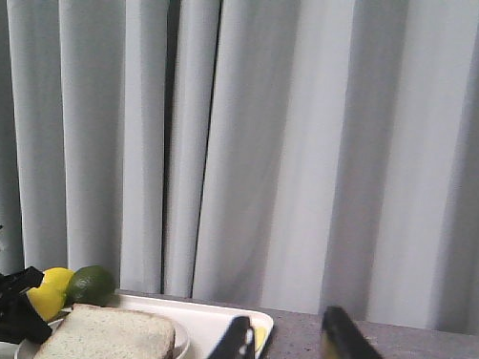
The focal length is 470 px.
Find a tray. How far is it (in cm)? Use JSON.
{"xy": [204, 320], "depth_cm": 70.9}
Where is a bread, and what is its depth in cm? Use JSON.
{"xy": [100, 344], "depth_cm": 53.5}
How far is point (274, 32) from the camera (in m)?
0.710
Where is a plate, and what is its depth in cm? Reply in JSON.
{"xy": [26, 350], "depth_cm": 54.2}
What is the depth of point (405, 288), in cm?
75.8
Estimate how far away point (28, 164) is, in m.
0.815
